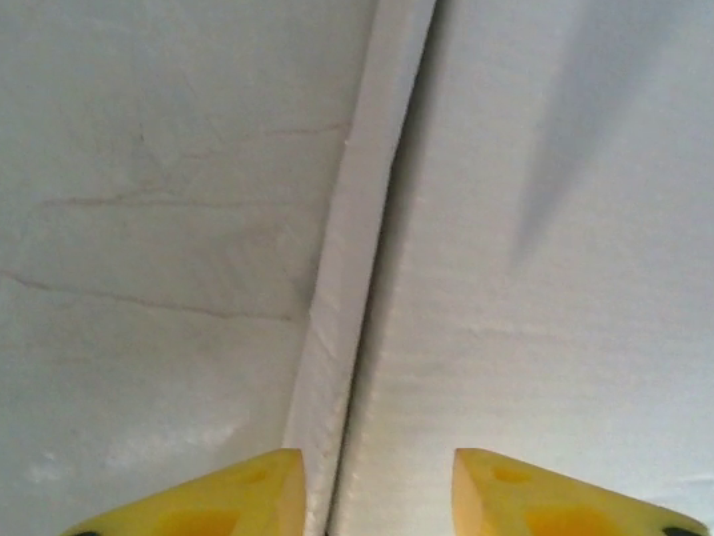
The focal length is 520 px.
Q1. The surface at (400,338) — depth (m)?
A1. 0.129 metres or so.

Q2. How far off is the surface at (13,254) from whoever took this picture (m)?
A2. The depth is 0.102 metres.

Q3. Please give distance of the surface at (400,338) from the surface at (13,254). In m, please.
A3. Estimated: 0.083 metres.

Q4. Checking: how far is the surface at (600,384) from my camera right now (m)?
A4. That's 0.155 metres.

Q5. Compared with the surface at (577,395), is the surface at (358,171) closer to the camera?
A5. yep

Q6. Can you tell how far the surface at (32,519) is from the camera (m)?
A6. About 0.113 metres from the camera.

